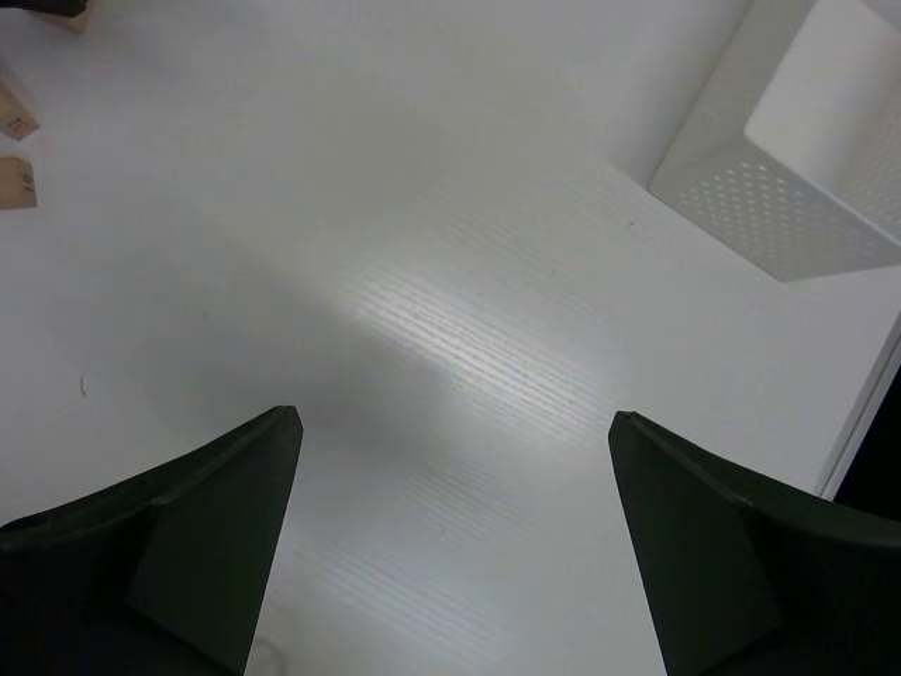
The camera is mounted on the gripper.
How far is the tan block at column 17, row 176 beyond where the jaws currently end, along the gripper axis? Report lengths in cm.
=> Approximately 18.7 cm.
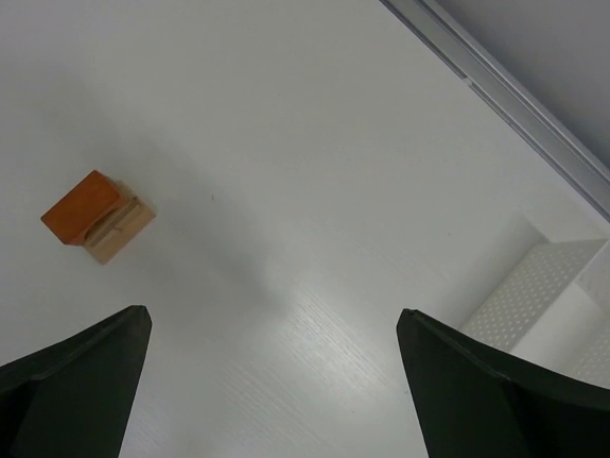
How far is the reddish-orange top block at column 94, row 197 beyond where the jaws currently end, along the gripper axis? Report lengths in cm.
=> Approximately 17.8 cm.
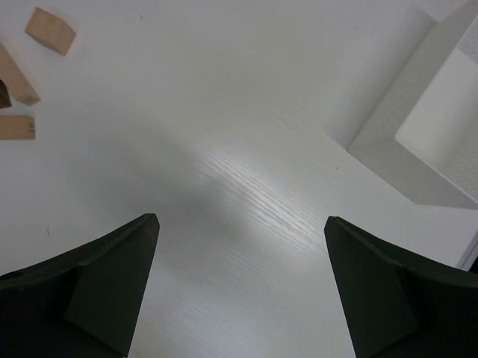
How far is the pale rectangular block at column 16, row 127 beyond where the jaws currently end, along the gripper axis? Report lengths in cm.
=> Approximately 17.3 cm.
